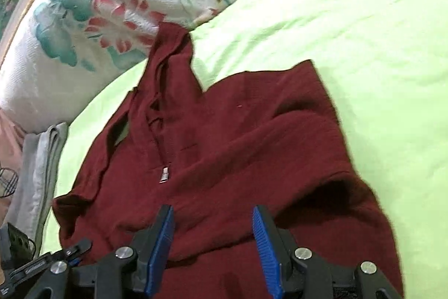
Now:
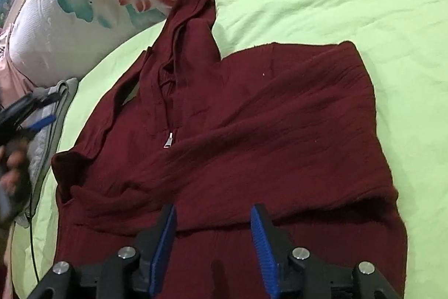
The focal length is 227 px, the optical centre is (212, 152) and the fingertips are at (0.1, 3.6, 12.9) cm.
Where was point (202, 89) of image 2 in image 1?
[189, 123]
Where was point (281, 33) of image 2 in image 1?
[257, 59]
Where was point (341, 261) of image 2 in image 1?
[340, 260]
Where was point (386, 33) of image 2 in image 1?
[355, 42]
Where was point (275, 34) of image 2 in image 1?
[252, 61]
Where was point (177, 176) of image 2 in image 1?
[176, 207]
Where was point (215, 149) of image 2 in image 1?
[208, 176]
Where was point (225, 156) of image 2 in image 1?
[217, 183]
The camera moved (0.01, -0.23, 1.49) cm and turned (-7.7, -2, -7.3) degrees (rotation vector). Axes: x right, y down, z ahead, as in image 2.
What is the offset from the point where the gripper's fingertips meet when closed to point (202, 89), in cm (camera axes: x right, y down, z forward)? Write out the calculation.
Match in image 1: (189, 123)
Lens distortion: small
Without the rotation = (189, 123) rotated by (7.7, 2, 7.3) degrees = (202, 89)
Shift in x = 202 - 202 = 0 px, too small to triangulate
Depth by eye: about 30.4 cm
Right of the camera: about -1.4 cm
Down from the camera: about -8.6 cm
From the fingertips = (right, down, depth) - fingertips = (-1.4, -8.6, 30.4) - (0.1, 3.6, 12.9) = (-1.5, -12.2, 17.5) cm
Between the fingers? no
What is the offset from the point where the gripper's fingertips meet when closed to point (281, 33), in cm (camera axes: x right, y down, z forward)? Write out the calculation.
Match in image 1: (257, 59)
Lens distortion: too large to triangulate
Depth by eye: about 27.0 cm
Right of the camera: about 9.4 cm
Down from the camera: about -16.3 cm
From the fingertips = (right, down, depth) - fingertips = (9.4, -16.3, 27.0) - (0.1, 3.6, 12.9) = (9.3, -19.9, 14.1) cm
Between the fingers? no
